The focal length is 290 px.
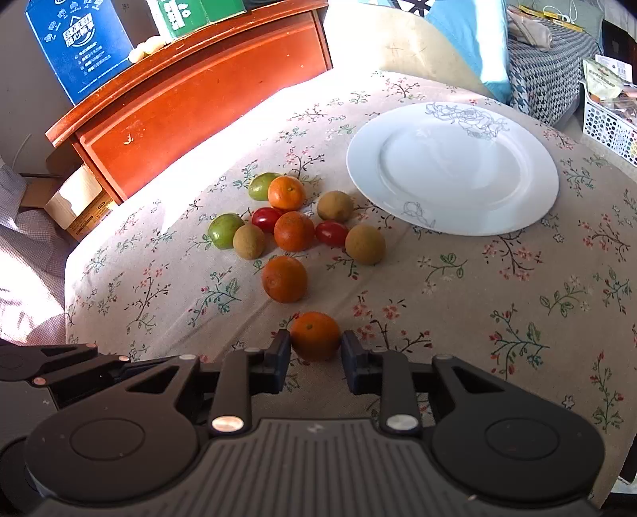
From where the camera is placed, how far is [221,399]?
0.215 ft

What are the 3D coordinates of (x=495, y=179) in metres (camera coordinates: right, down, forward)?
(0.159, -0.077, 0.215)

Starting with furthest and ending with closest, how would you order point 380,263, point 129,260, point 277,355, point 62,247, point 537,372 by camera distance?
point 62,247 → point 129,260 → point 380,263 → point 537,372 → point 277,355

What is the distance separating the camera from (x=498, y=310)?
16.0 centimetres

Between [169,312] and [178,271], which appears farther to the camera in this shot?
[178,271]

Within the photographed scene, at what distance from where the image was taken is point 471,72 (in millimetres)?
284

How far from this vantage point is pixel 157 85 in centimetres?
31.6

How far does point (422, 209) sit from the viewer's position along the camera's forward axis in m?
0.208

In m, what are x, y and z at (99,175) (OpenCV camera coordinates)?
(-0.319, -0.137, 0.341)

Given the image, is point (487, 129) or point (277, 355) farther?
point (487, 129)

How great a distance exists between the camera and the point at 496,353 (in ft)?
0.476

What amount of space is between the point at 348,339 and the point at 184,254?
202 millimetres

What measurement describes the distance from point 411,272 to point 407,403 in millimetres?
139

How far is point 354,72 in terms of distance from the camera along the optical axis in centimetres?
41.6

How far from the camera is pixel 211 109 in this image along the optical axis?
391 millimetres

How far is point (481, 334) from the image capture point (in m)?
0.155

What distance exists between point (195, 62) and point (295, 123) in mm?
182

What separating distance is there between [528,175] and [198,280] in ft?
0.999

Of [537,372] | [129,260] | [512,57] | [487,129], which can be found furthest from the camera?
[512,57]

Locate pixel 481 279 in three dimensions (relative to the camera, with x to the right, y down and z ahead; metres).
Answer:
(0.112, 0.008, 0.176)

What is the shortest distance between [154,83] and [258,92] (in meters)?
0.175

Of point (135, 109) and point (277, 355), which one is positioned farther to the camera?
point (135, 109)

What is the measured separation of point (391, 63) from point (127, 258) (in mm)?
466
